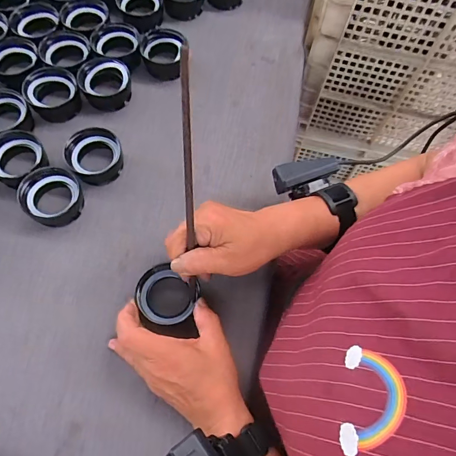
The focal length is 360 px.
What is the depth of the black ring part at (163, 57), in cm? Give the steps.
Edge pixels: (163, 28), (163, 81)
Real span: about 7.7 cm
Span in the image = 81 - 28 = 53 px
Depth = focal length * real span / span in the image = 360 * 7.7 / 53 = 52.3 cm
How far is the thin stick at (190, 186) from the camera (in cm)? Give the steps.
Edge pixels: (183, 44), (193, 298)
Real span: about 22.7 cm
Span in the image = sqrt((193 - 183)^2 + (298 - 44)^2) = 254 px
Depth = focal length * real span / span in the image = 360 * 22.7 / 254 = 32.2 cm
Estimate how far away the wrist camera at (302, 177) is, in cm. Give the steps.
Edge pixels: (272, 174), (342, 164)
Real span: about 8.0 cm
Span in the image = sqrt((342 - 272)^2 + (174 - 164)^2) = 71 px
Depth = focal length * real span / span in the image = 360 * 8.0 / 71 = 40.6 cm
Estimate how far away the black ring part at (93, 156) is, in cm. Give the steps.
Edge pixels: (64, 156), (123, 156)
Real span: about 7.5 cm
Span in the image = 123 - 64 = 59 px
Depth = focal length * real span / span in the image = 360 * 7.5 / 59 = 45.8 cm
